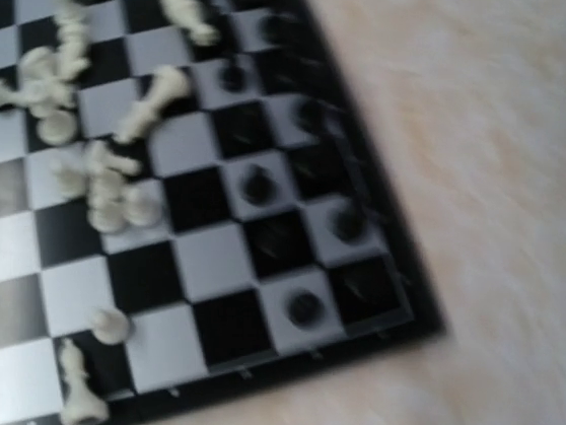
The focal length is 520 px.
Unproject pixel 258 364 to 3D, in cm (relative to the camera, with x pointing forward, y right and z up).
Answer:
(21.9, -1.1, -6.6)

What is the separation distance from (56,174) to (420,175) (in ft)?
0.63

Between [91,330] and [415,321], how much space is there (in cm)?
14.6

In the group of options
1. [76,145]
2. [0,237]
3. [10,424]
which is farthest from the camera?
[76,145]

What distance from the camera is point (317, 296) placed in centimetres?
23.3

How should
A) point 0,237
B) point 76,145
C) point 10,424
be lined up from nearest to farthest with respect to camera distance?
1. point 10,424
2. point 0,237
3. point 76,145

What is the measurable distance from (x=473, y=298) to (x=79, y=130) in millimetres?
220

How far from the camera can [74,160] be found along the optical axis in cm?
24.9

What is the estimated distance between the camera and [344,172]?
10.12 inches

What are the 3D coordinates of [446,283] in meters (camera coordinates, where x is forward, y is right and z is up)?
(0.257, 0.084, -0.036)

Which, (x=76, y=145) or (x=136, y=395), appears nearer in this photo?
(x=136, y=395)

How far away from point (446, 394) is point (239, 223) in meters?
0.13

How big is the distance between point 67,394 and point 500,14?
0.35 metres

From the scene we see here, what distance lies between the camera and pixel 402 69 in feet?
1.01

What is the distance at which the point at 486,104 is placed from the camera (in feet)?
0.99

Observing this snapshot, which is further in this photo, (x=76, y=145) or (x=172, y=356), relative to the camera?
(x=76, y=145)

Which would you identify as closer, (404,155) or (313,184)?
(313,184)

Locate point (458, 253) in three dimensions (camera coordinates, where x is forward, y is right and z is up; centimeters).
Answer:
(26.4, 9.2, -2.1)

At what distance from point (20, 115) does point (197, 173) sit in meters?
0.10

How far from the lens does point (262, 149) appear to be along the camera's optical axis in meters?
0.26

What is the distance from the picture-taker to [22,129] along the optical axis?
0.25 m

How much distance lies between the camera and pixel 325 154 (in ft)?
0.85

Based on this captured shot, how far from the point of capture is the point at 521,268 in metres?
0.26
